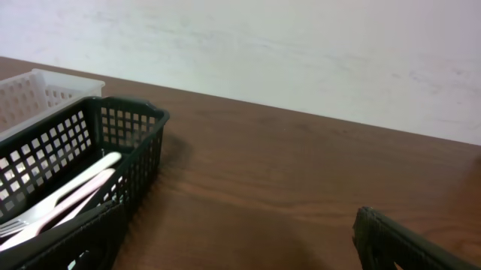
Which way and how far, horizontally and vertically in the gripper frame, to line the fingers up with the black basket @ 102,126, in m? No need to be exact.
left: 0.20 m; down: 0.07 m
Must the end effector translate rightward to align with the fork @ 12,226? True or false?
false
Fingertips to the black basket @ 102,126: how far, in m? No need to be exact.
roughly 0.33 m
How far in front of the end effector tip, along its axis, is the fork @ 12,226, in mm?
roughly 110 mm
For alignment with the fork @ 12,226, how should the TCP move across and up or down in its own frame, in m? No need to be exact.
left: 0.23 m; down: 0.11 m
